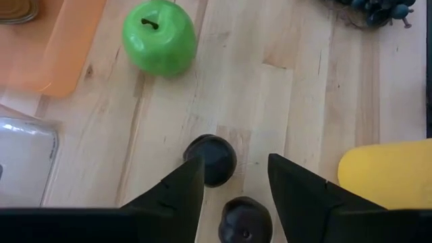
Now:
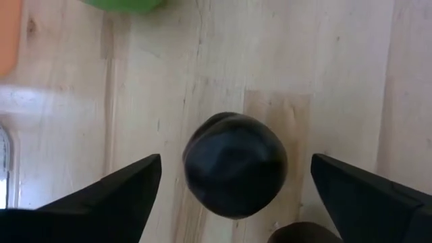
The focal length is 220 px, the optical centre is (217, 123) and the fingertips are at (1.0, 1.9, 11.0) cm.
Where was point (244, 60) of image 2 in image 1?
[218, 109]
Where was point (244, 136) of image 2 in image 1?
[218, 144]
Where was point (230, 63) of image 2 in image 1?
[211, 109]
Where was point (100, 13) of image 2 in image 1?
[136, 71]
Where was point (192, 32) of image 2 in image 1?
[191, 90]
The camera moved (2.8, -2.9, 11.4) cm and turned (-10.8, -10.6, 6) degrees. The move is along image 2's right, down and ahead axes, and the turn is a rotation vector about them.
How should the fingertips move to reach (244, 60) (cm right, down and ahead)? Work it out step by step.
Match in image 1: (218, 109)
Lens distortion: small
Corrected for the turn = (218, 109) rotated by (10.8, 10.6, -6) degrees = (256, 63)
Parallax in x = 256 - 244 = 12 px
Pixels from centre = 256 - 217 = 39 px
Depth = (focal length · move right - pixels from centre · move ahead) / parallax = (220 · 2.8 - 39 · 11.4) / 12 = (616 - 444.6) / 12 = 171.4 / 12 = 14.3 cm
Right of the camera = (x - centre x) · depth / focal length = (244 - 217) · 14.3 / 220 = 1.8 cm
Down from the camera = (y - centre y) · depth / focal length = (60 - 123) · 14.3 / 220 = -4.1 cm
Offset = (right, down, depth) - fingertips = (1.8, -4.1, 14.3) - (1.0, 1.9, 11.0) = (0.8, -6.0, 3.3) cm
Would closing now pinch that exact spot? no
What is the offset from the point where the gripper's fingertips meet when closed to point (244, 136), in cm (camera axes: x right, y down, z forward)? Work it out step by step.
Match in image 1: (218, 144)
Lens distortion: small
Corrected for the turn = (218, 144) rotated by (10.8, 10.6, -6) degrees = (259, 100)
Parallax in y = 100 - 136 = -36 px
Pixels from centre = 100 - 123 = -23 px
Depth = (focal length · move down - pixels from centre · move ahead) / parallax = (220 · (-2.9) - (-23) · 11.4) / (-36) = (-638 - (-262.2)) / (-36) = -375.8 / (-36) = 10.4 cm
Right of the camera = (x - centre x) · depth / focal length = (244 - 217) · 10.4 / 220 = 1.3 cm
Down from the camera = (y - centre y) · depth / focal length = (136 - 123) · 10.4 / 220 = 0.6 cm
Offset = (right, down, depth) - fingertips = (1.3, 0.6, 10.4) - (1.0, 1.9, 11.0) = (0.3, -1.3, -0.6) cm
Would closing now pinch that exact spot? maybe
